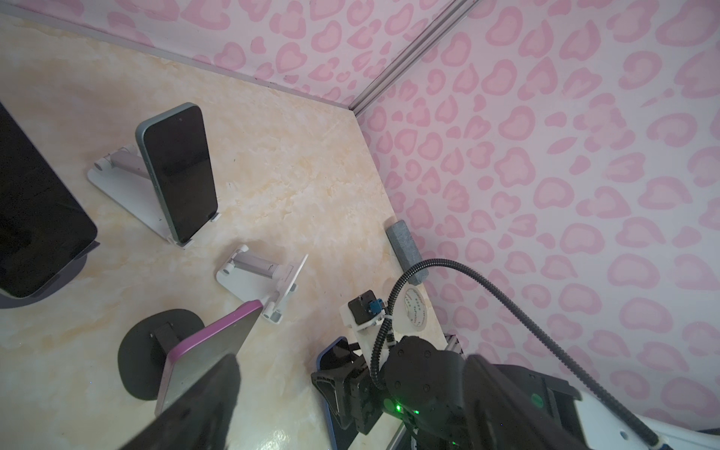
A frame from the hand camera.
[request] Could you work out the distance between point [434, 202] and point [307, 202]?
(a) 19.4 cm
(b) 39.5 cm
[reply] b
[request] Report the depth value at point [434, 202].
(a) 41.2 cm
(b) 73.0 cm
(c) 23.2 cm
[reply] b
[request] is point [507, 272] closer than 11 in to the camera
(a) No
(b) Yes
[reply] a
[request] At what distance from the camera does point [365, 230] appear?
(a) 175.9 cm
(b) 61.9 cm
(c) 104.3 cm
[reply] b
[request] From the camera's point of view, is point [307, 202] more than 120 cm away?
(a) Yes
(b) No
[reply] b
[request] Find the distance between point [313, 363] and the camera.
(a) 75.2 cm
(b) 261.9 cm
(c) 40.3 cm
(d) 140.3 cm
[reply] c
